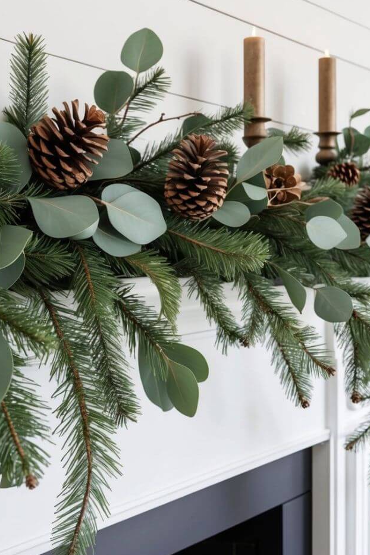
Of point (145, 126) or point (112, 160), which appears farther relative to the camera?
point (145, 126)

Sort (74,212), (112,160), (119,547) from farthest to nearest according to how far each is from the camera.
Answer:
(119,547)
(112,160)
(74,212)

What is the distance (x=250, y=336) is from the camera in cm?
67

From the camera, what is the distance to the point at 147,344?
53 centimetres

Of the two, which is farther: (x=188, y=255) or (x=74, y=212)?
(x=188, y=255)

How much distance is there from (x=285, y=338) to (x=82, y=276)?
27 cm

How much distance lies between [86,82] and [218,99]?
26cm

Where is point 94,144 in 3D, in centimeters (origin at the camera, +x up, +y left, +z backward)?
(13, 9, -54)

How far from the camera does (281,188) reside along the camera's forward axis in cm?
71

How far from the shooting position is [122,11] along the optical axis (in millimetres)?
797

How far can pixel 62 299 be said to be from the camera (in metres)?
0.57

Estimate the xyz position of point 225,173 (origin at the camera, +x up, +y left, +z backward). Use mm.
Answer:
(114, -45, -619)

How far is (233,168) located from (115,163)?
0.28m

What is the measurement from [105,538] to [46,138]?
0.52m

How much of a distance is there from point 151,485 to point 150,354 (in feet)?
1.06

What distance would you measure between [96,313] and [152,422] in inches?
11.8

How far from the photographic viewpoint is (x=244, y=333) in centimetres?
73

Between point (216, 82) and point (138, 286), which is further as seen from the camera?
point (216, 82)

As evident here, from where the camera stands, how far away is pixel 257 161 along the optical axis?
25.4 inches

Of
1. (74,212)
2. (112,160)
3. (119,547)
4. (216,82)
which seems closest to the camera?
(74,212)

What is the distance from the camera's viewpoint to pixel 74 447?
453mm

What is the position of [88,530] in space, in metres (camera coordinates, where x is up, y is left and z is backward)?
(-0.20, 0.08, -0.44)

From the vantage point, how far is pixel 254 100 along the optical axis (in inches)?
34.4
